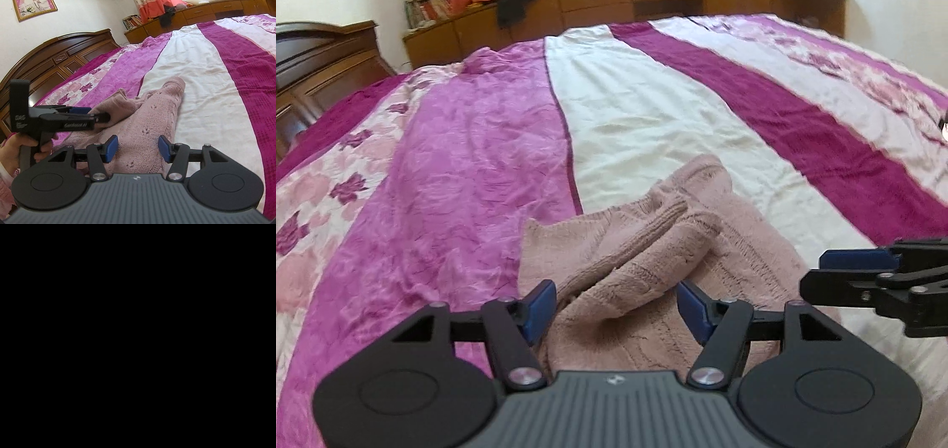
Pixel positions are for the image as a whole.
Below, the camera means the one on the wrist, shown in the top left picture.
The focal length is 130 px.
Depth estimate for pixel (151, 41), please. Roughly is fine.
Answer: Approximately 116 cm.
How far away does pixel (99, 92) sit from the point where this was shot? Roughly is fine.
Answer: 55 cm from the camera.
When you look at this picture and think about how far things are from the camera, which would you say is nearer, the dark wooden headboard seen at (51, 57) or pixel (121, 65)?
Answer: Pixel (121, 65), by the look of it.
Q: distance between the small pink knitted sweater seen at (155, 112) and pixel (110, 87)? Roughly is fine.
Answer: Around 40 cm.
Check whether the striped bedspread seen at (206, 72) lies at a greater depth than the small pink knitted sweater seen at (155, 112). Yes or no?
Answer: Yes
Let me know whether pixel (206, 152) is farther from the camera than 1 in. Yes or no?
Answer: Yes
